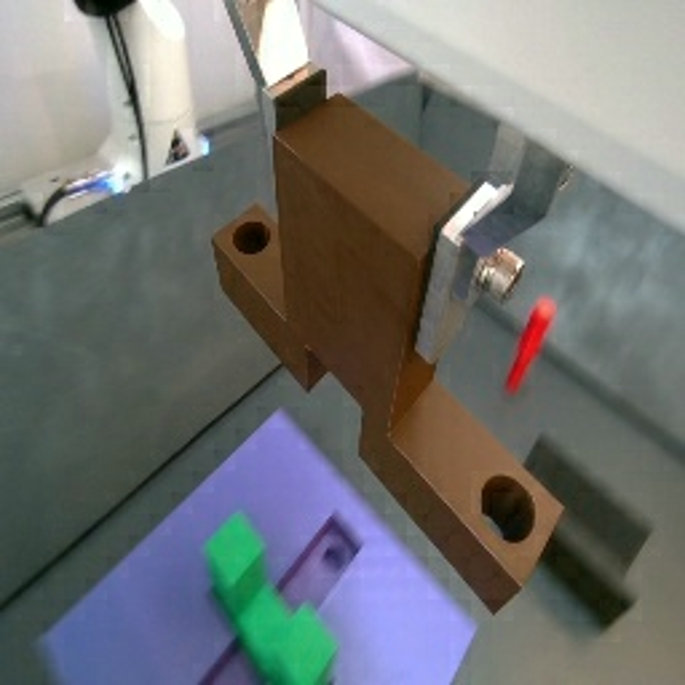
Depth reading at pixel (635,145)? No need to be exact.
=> As far as I can tell, pixel (635,145) is 2 in from the camera.
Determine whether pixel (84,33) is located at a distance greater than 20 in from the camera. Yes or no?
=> yes
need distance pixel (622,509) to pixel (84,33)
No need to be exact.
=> From pixel (622,509) to pixel (84,33) it is 36 in.
